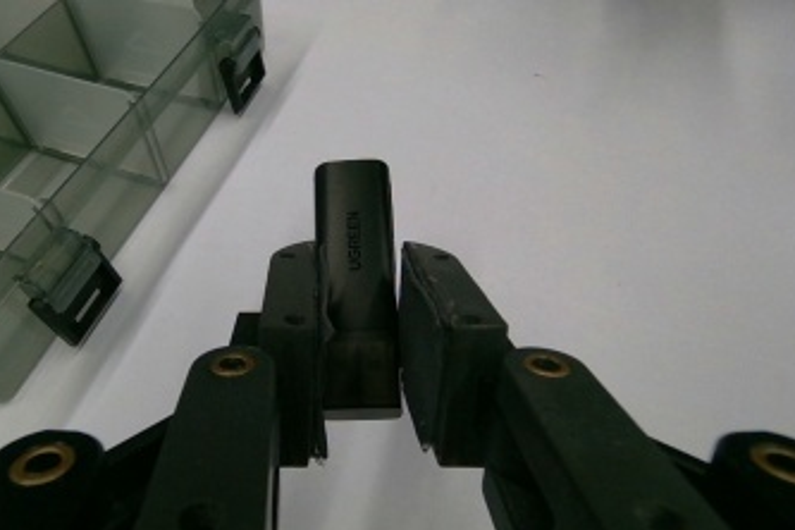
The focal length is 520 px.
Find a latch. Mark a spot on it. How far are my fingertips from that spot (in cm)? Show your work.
Where the fingertips would meet: pixel (368, 321), depth ≈ 11.4 cm
Latch: pixel (70, 280), depth ≈ 15.1 cm
Forward = object depth - fingertip depth = 15.1 - 11.4 = 3.7 cm
Right of the fingertips ≈ -8.4 cm
Down from the fingertips ≈ -0.9 cm
Total distance = sqrt(forward^2 + right^2 + down^2) = sqrt(3.7^2 + (-8.4)^2 + (-0.9)^2) = 9.2 cm
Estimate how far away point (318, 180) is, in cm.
11.4
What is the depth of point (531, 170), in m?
0.206
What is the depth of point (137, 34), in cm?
20.7
